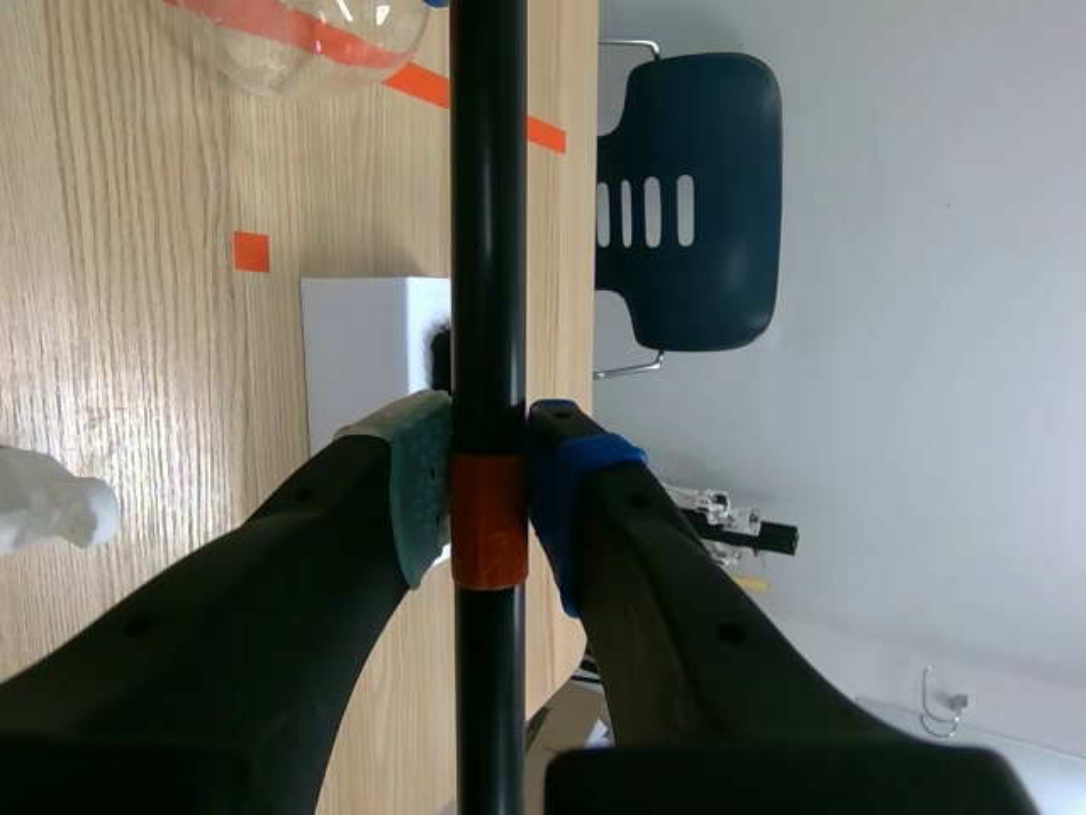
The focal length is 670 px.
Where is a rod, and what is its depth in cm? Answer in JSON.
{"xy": [487, 55], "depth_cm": 11.1}
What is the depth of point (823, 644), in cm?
232.0
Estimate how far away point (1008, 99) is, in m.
1.301
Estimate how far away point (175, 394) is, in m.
0.306
